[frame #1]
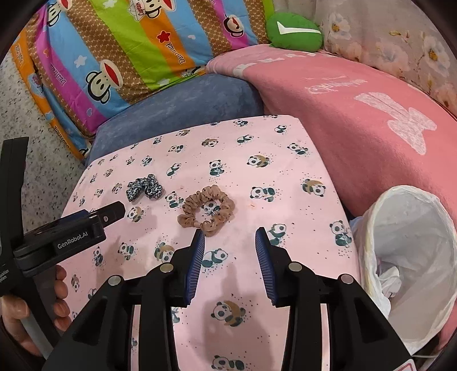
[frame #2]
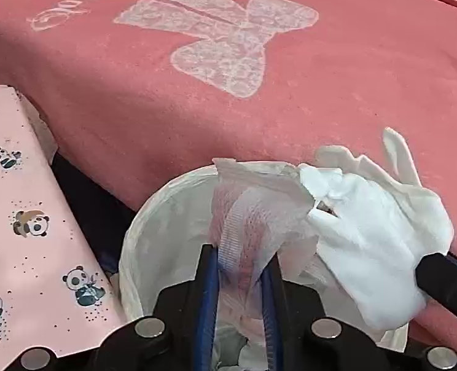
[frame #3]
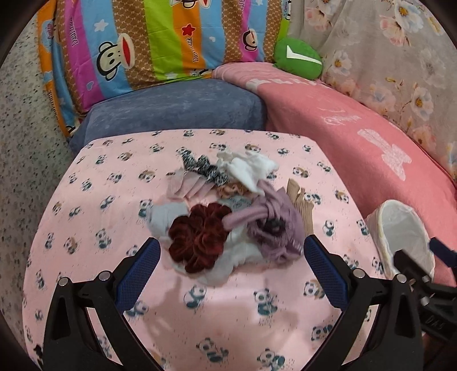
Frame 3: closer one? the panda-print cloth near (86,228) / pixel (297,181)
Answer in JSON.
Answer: {"value": "panda-print cloth near (86,228)"}
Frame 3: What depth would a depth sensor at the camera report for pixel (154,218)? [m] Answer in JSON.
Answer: {"value_m": 0.194}
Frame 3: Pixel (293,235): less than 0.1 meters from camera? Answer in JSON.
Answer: {"value": false}
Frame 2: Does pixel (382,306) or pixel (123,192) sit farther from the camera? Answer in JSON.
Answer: {"value": "pixel (123,192)"}
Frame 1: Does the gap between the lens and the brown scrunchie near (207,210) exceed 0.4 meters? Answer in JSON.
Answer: {"value": false}
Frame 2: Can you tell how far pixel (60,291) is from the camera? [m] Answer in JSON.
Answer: {"value_m": 0.273}
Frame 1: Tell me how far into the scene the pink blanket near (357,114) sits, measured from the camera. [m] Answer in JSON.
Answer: {"value_m": 0.262}
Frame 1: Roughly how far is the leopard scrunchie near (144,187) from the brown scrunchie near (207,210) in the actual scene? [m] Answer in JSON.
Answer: {"value_m": 0.125}
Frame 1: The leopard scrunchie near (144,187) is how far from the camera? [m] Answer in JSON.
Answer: {"value_m": 0.283}
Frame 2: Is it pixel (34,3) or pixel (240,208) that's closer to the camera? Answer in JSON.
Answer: {"value": "pixel (240,208)"}
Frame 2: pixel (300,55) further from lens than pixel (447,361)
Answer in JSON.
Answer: {"value": true}
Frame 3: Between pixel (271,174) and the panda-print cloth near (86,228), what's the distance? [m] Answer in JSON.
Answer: {"value_m": 0.349}
